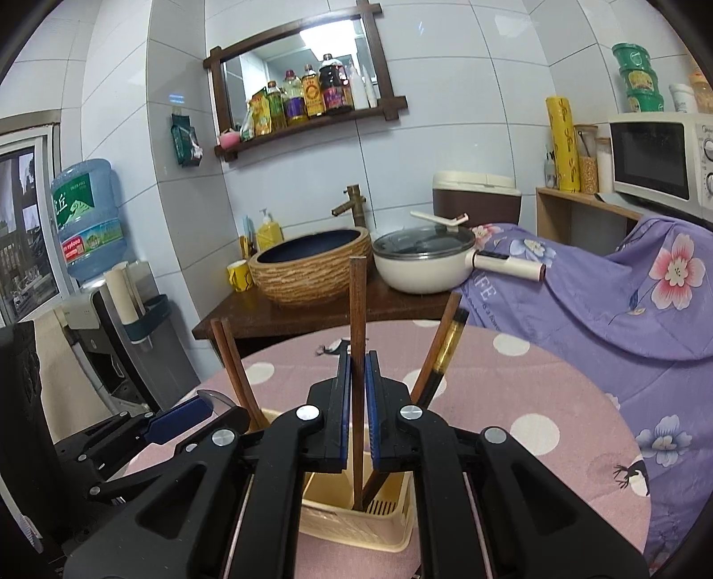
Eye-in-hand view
### How far does the camera sit from the holder located at column 356, row 516? No need to be exact. Don't use digits.
twelve centimetres

### Estimate how far from the lens the point at column 275, row 205 is. No need to be exact. Don't use digits.
one hundred six centimetres

### Which is at a greater distance from the camera, the point at column 500, row 357 or the point at column 305, row 224?
the point at column 305, row 224

### Would the point at column 145, row 307 be farther from the viewpoint than the point at column 192, row 355?
no

### Roughly how far is the holder located at column 356, row 516 from the point at column 145, row 307 in the actual scene? No need to be exact. Don't use digits.
eighty-six centimetres

### Depth estimate for the point at column 406, row 172, please. No need to be exact. Don't use digits.
ninety-six centimetres

### how far between the point at column 305, row 254 and the point at column 305, row 224
No need to be exact. Don't use digits.
seventeen centimetres

### what depth is the point at column 305, row 254 at
No need to be exact. Don't use digits.
ninety-eight centimetres

